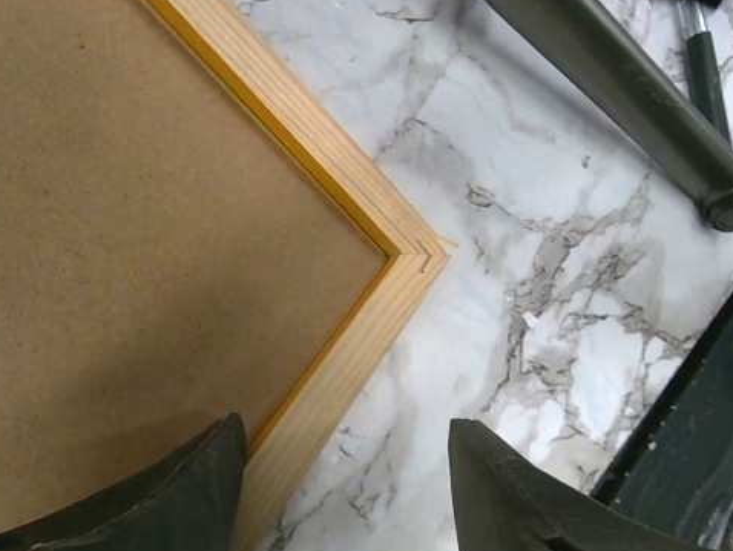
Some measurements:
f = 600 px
Q: Gripper needs to go left or right to reach the small metal cylinder seen at (562,19)? Answer in a sentence.
A: The lateral correction needed for the small metal cylinder seen at (562,19) is to the right.
Q: With 30 centimetres more along my pointing direction, would I still be short of the small metal cylinder seen at (562,19)?
A: No
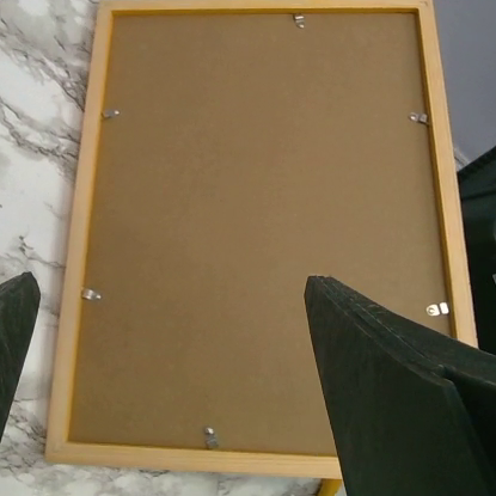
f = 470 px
Q: Gripper needs to go left or right to reach the small metal clip seen at (89,294)? Answer in a sentence.
A: The lateral correction needed for the small metal clip seen at (89,294) is to the left.
Q: With 5.8 centimetres more along my pointing direction, would I still be short of the small metal clip seen at (89,294)?
A: Yes
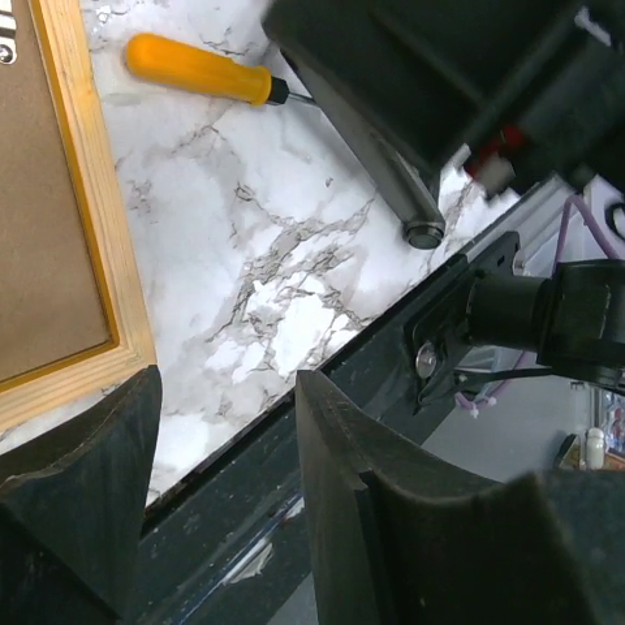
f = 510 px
Q: Gripper needs to go left or right to reach the small metal clip? Answer in a sentence.
A: The lateral correction needed for the small metal clip is to the left.
Q: With 5.7 centimetres more along my pointing direction, would I still be short of the screwdriver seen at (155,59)?
A: Yes
